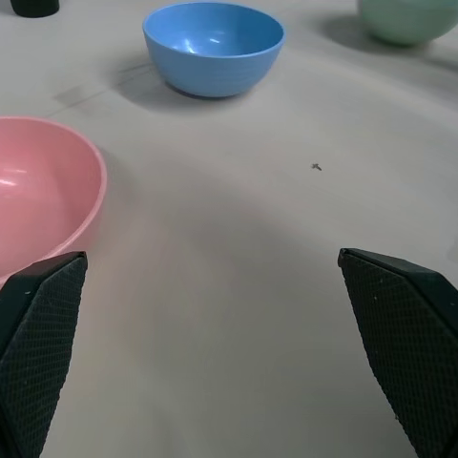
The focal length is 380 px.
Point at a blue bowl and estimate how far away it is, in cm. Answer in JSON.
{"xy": [227, 47], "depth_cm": 39.0}
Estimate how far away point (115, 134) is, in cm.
32.6
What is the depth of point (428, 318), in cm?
6.7
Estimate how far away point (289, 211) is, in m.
0.27
